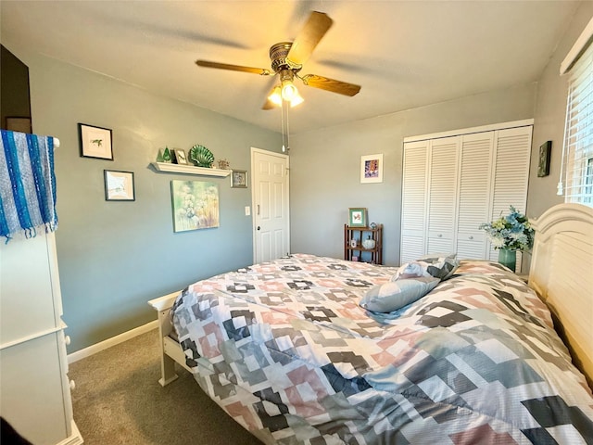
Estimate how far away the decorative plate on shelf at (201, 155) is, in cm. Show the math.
Endpoints: (188, 156), (214, 156)
Real span ≈ 31.4 cm
Span in the image = 214 − 188 = 26 px
Focal length ≈ 250 px
Distance from the camera = focal length × real span / span in the image = 250 × 31.4 / 26 = 301.9 cm
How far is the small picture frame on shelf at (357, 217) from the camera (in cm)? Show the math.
Endpoints: (358, 207), (358, 227)
Real span ≈ 28.8 cm
Span in the image = 227 − 207 = 20 px
Distance from the camera = focal length × real span / span in the image = 250 × 28.8 / 20 = 360.0 cm
